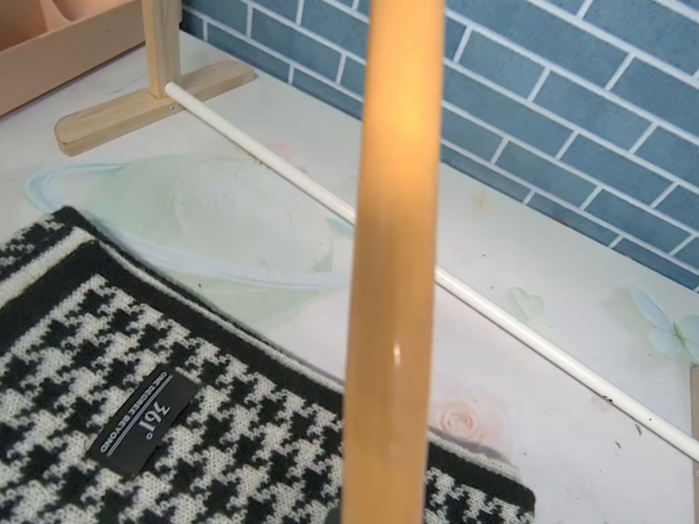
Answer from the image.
Question: Depth comparison between the surface at (x=254, y=155) and the surface at (x=45, y=516): which is farther?
a: the surface at (x=45, y=516)
b: the surface at (x=254, y=155)
Answer: b

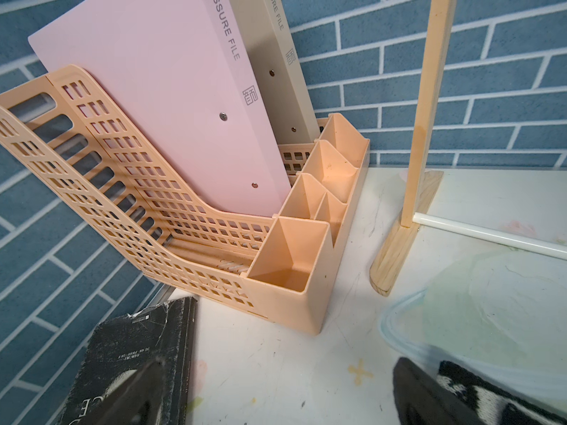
Question: Depth comparison between the surface at (x=62, y=262) and the surface at (x=106, y=75): which is farther?
a: the surface at (x=62, y=262)
b: the surface at (x=106, y=75)
Answer: a

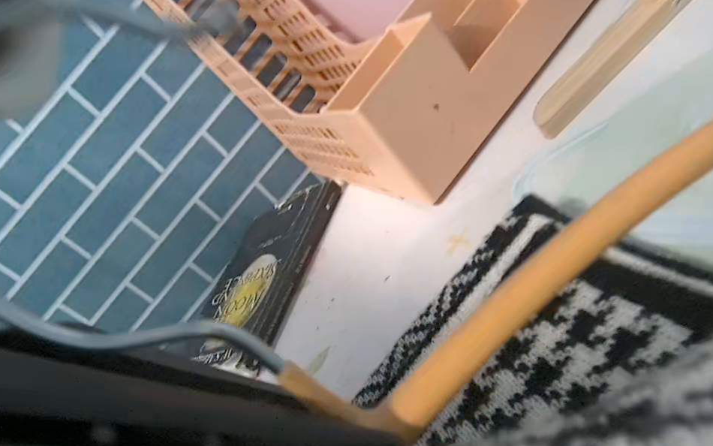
Question: Depth comparison between the surface at (x=221, y=226) and the surface at (x=478, y=28): which is farther?
a: the surface at (x=221, y=226)
b: the surface at (x=478, y=28)
Answer: a

